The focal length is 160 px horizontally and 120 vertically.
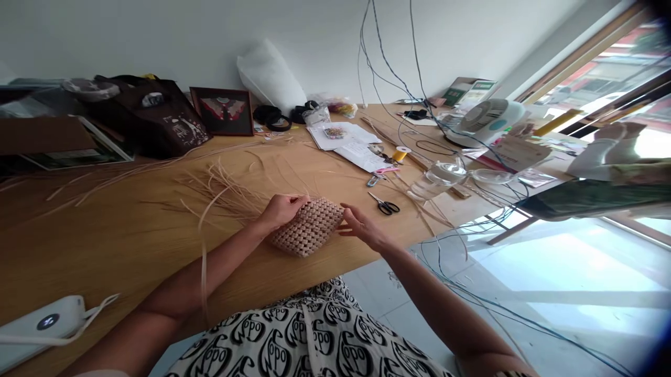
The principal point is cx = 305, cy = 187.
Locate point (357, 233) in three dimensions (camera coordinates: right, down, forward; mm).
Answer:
(93, 110, 296)

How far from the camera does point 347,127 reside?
903 mm

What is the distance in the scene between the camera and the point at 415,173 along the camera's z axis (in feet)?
2.128

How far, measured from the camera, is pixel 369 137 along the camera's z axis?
32.49 inches

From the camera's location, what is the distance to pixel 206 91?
25.80 inches

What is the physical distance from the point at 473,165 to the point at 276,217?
99.0 centimetres

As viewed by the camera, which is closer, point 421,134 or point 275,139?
point 275,139

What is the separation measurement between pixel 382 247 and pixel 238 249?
0.780ft

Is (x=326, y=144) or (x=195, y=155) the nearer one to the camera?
(x=195, y=155)

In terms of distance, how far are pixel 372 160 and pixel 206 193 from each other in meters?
0.615

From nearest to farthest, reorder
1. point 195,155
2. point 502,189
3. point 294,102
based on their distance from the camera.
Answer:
point 195,155
point 502,189
point 294,102

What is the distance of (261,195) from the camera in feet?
1.451

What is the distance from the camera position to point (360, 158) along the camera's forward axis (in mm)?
672

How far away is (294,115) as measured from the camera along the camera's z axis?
0.904 metres

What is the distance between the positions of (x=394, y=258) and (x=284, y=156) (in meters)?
0.537

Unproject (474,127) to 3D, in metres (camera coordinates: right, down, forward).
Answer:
(0.847, -0.405, 0.826)

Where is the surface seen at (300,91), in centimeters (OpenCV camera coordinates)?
(-3.6, -76.1, 97.7)

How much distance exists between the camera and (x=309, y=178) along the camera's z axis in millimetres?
570

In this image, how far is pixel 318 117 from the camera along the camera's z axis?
2.808 ft

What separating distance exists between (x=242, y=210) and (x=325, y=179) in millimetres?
301

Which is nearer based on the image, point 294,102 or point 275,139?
point 275,139

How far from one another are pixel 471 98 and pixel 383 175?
182.1cm

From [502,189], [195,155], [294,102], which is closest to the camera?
[195,155]
